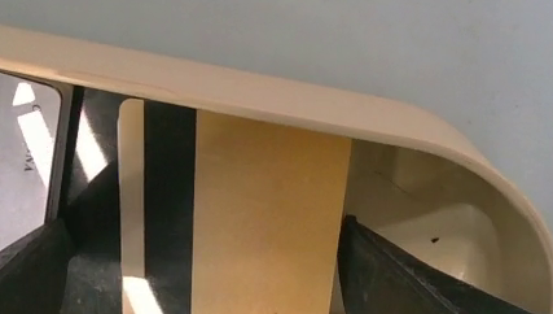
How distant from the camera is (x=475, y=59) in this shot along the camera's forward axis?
145 mm

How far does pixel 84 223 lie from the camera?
14.0cm

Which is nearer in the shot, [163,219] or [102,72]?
[102,72]

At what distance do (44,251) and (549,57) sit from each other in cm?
12.8

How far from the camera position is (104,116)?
13.0 centimetres

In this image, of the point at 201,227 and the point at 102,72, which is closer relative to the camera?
the point at 102,72

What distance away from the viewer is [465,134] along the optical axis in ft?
0.493

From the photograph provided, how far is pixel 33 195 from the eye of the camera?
13.6 centimetres

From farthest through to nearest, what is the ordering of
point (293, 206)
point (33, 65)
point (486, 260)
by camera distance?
point (486, 260)
point (293, 206)
point (33, 65)

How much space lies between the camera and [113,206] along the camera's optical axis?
137mm

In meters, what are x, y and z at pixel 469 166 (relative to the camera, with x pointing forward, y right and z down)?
(0.111, 0.036, 0.002)

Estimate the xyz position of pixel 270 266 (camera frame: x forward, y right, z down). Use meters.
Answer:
(0.137, -0.002, 0.027)

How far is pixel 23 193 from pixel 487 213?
0.119m

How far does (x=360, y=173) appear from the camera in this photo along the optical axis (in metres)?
0.153

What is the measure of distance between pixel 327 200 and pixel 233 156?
2.4 centimetres

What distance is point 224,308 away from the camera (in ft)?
0.466

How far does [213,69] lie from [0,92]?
52 mm

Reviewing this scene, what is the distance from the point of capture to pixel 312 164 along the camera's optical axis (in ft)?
0.425

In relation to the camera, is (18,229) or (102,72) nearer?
(102,72)

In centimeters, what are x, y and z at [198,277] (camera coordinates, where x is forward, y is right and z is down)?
(14.0, -2.0, 3.0)

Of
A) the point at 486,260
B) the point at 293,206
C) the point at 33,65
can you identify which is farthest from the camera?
the point at 486,260

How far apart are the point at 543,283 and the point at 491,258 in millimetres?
31

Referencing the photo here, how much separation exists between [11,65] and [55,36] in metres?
0.039
